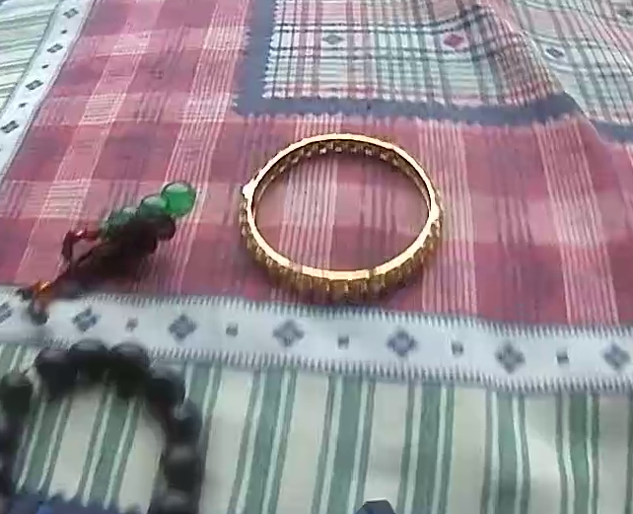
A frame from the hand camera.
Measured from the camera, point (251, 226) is 8 inches away.
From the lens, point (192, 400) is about 6 inches away.
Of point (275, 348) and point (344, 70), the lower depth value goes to point (275, 348).
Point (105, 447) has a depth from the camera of 6 inches.
